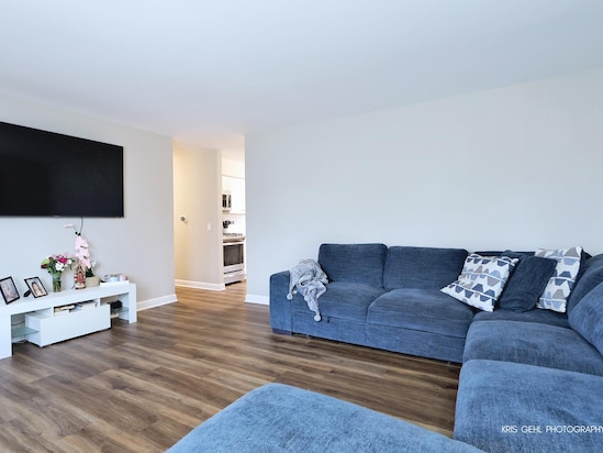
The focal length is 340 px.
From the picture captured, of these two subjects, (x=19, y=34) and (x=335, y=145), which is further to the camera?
(x=335, y=145)

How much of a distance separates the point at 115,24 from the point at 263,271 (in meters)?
3.40

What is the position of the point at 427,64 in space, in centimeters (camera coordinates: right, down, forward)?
(105, -136, 292)

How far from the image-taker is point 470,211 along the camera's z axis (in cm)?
362

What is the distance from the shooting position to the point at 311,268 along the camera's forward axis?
12.0ft

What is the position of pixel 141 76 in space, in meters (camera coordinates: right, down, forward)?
(-1.41, -1.32, 3.00)

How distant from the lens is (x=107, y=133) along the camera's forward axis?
4.27m

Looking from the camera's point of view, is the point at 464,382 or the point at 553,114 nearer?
the point at 464,382

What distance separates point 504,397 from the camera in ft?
4.36

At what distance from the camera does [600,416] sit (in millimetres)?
1191

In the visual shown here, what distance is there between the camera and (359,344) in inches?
126

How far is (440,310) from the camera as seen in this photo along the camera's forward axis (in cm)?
279

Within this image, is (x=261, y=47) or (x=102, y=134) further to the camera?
(x=102, y=134)

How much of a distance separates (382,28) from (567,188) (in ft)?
7.55

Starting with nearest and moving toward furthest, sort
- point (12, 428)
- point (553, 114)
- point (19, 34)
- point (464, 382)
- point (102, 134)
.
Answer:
point (464, 382) → point (12, 428) → point (19, 34) → point (553, 114) → point (102, 134)

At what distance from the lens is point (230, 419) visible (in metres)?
1.15

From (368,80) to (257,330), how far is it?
2.76 metres

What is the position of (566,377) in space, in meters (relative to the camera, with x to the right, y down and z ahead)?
(1.11, 0.64, 1.48)

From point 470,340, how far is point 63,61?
3607mm

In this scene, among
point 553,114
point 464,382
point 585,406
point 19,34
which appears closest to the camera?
point 585,406

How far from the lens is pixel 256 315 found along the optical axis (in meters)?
4.36

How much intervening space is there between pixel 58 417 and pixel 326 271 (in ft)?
8.84

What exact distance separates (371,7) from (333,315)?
2.48 metres
